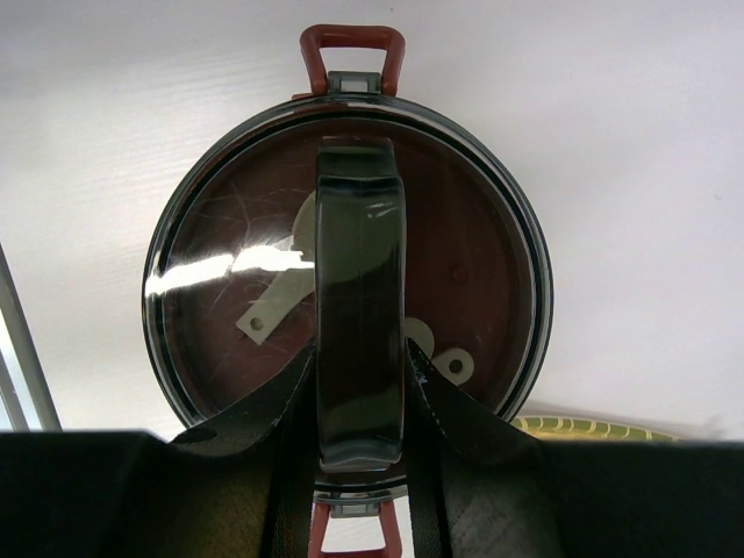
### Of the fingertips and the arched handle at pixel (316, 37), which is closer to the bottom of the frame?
The fingertips are closer to the bottom edge than the arched handle at pixel (316, 37).

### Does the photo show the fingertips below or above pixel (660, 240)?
The fingertips appear below pixel (660, 240) in the photo.

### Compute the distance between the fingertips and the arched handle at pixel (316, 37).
I'd put it at 10.7 centimetres.

